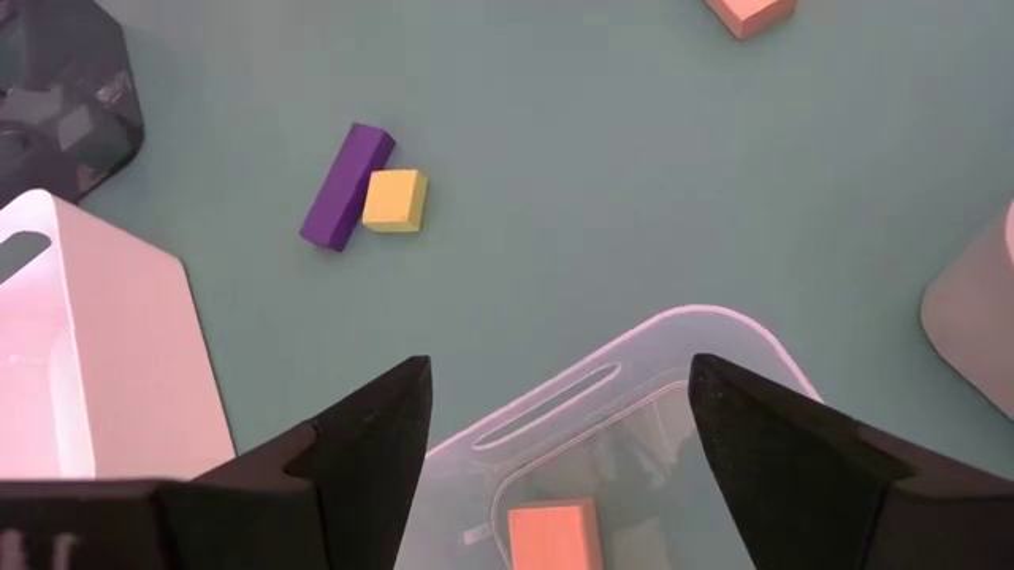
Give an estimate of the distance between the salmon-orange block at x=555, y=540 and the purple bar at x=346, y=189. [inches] 8.5 inches
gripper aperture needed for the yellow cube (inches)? 1.3 inches
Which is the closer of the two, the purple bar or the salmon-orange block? the salmon-orange block
